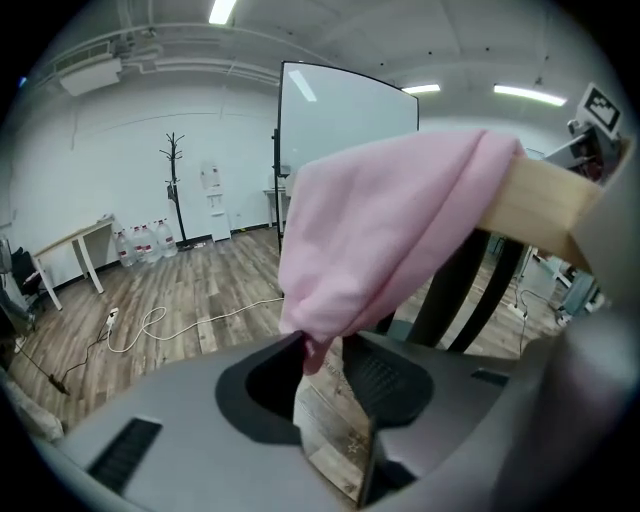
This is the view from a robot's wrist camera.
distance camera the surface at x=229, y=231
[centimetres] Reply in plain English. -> The surface at x=229, y=231 appears at a camera distance of 226 centimeters.
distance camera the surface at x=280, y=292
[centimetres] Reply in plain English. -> The surface at x=280, y=292 appears at a camera distance of 112 centimeters.
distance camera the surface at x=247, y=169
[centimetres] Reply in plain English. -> The surface at x=247, y=169 appears at a camera distance of 225 centimeters.
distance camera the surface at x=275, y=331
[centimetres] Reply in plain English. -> The surface at x=275, y=331 appears at a camera distance of 80 centimeters.
